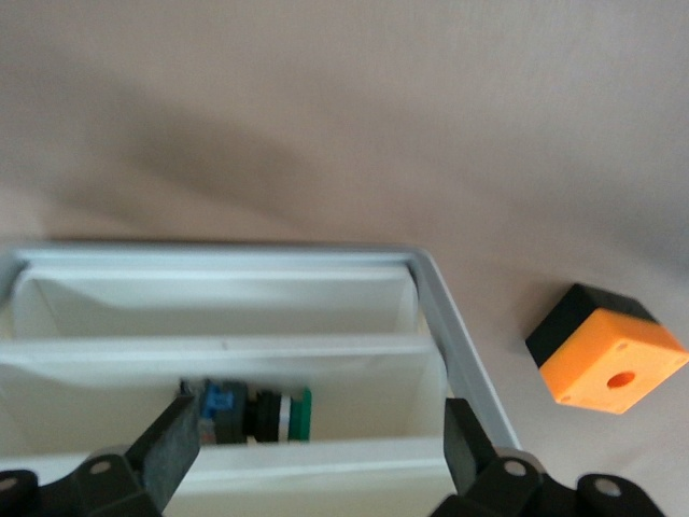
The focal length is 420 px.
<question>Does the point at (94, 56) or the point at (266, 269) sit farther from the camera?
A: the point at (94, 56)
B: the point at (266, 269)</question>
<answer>B</answer>
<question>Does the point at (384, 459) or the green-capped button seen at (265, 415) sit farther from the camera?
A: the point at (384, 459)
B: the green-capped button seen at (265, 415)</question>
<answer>B</answer>
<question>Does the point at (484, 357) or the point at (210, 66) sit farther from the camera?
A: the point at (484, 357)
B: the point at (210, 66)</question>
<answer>A</answer>
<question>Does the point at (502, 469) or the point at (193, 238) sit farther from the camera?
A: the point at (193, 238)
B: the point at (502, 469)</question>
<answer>A</answer>
